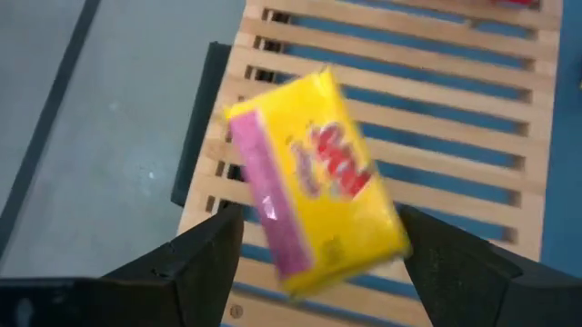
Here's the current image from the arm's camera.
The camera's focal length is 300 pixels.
### Could you estimate how far the box @ (314,182) is from the camera, in m?
0.091 m

### real length of the box @ (314,182), in m?
0.065 m

### Check whether the box @ (314,182) measures more than 0.09 m from side to side. Answer yes or no.
no

